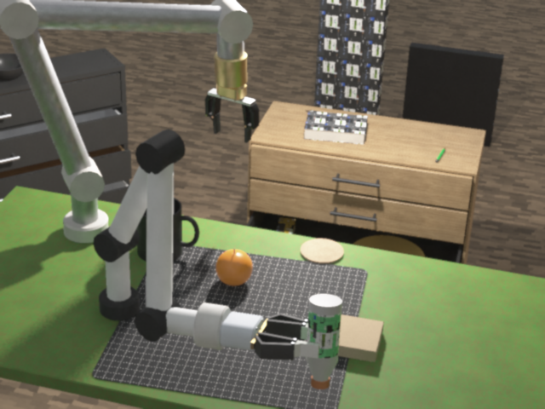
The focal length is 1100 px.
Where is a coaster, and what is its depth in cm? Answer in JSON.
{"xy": [322, 250], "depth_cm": 217.7}
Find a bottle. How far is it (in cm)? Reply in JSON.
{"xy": [324, 336], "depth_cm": 171.2}
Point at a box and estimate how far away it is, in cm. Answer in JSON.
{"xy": [359, 337], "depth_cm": 190.7}
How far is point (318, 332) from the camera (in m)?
1.712
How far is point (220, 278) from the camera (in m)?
2.051
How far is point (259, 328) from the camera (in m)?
1.767
